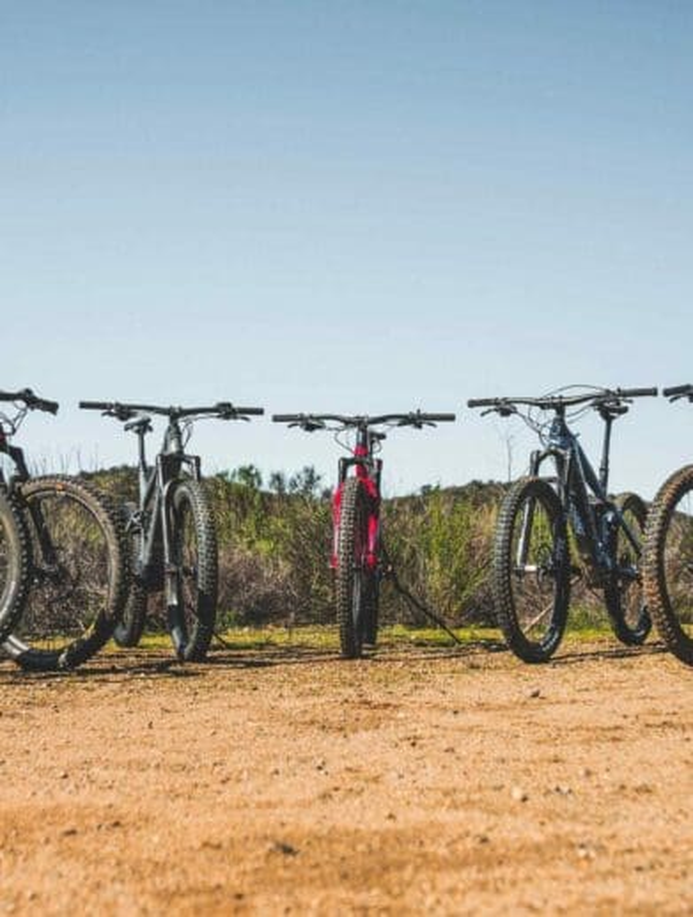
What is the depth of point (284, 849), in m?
2.902
